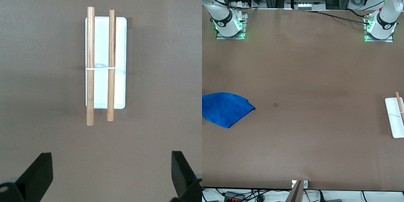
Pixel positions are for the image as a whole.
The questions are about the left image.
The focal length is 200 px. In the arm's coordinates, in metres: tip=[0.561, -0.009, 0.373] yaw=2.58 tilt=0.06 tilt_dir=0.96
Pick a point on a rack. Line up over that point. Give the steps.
Rack: pixel (119, 64)
Where the gripper would land: (122, 83)
Offset right in the picture ≈ -0.005 m
Offset up in the picture ≈ 0.050 m
Picture right, in the arm's axes = (cos(yaw), sin(yaw)) = (cos(2.58), sin(2.58)) = (-0.846, 0.533)
Picture up, in the arm's axes = (-sin(yaw), cos(yaw)) = (-0.533, -0.846)
Move = offset right × picture right + offset up × picture up = -0.005 × (-0.846, 0.533) + 0.050 × (-0.533, -0.846) = (-0.022, -0.045) m
Target = tip + move = (0.561, -0.009) + (-0.022, -0.045) = (0.539, -0.054) m
Length of the move = √((-0.022)² + (-0.045)²) = 0.050 m
Lined up to begin with (within 0.02 m)? 0.050 ≥ 0.02, so no
